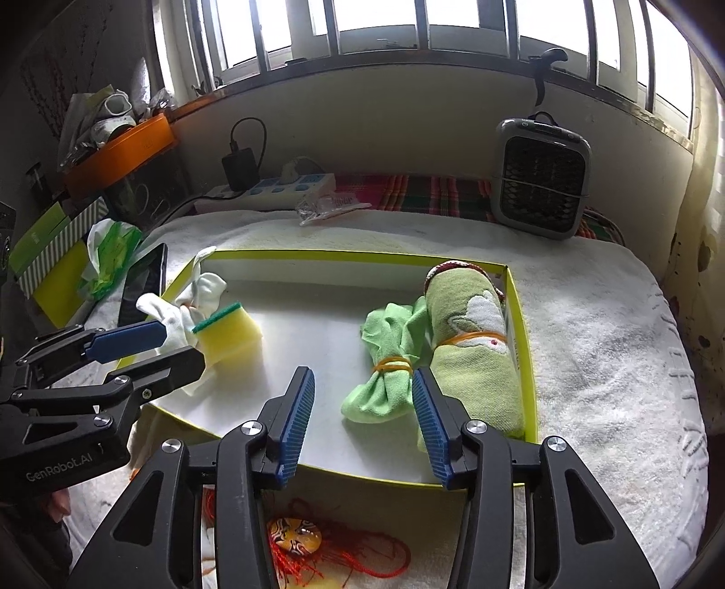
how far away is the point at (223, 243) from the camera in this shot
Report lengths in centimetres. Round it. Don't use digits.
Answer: Thirty-one centimetres
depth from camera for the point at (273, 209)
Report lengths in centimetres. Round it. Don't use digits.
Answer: Thirty-seven centimetres
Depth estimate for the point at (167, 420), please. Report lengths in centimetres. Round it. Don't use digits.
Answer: Fifteen centimetres
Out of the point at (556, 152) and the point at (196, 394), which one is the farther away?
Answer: The point at (556, 152)
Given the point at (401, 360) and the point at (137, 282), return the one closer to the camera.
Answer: The point at (401, 360)
